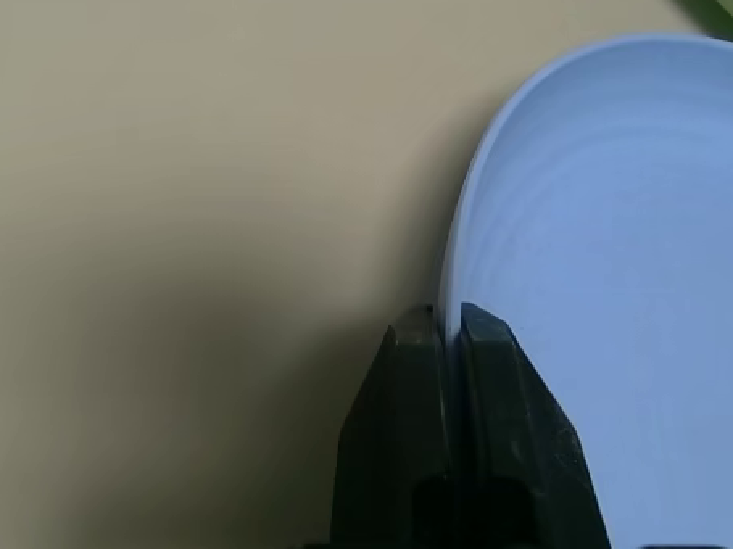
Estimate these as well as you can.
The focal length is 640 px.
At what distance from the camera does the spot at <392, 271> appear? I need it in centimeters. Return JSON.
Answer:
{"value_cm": 16.2}
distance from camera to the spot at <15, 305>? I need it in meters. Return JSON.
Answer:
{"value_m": 0.142}
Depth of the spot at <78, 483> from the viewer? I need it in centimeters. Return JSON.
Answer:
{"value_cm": 13.1}
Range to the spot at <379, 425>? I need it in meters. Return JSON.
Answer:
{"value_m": 0.089}
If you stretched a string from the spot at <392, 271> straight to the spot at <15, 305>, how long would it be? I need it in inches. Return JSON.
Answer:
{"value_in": 3.4}
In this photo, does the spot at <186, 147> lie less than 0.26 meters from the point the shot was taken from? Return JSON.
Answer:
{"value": true}
